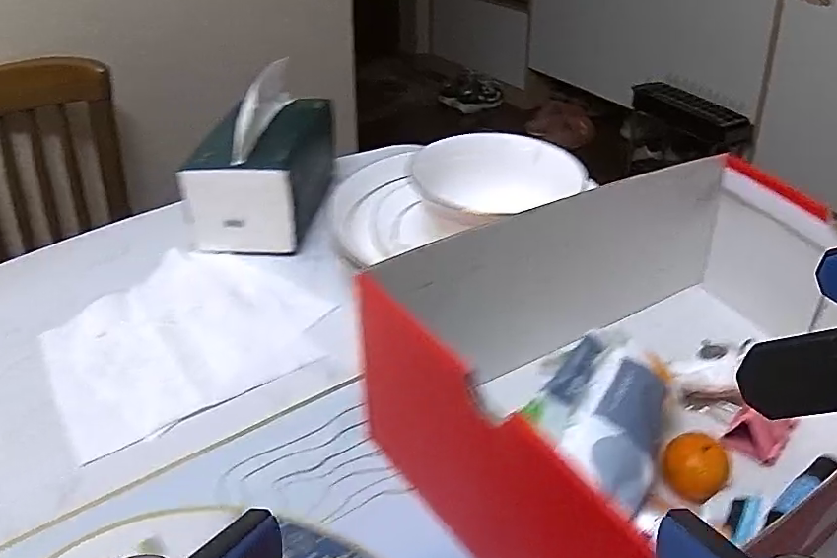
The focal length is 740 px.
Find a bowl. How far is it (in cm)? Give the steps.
Location: (469, 178)
Endpoints: (418, 191), (570, 153)
Size in pixels = √((570 - 418)² + (191 - 153)²) = 157 px
Real size ≈ 10.7 cm
Depth = focal length × real size / size in pixels = 740 × 10.7 / 157 = 50.4 cm
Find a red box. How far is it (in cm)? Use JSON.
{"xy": [694, 250], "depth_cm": 49.9}
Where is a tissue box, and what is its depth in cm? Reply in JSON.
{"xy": [256, 205], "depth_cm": 51.5}
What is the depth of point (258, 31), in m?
1.19
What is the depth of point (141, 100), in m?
1.12
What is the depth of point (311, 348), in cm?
46.0
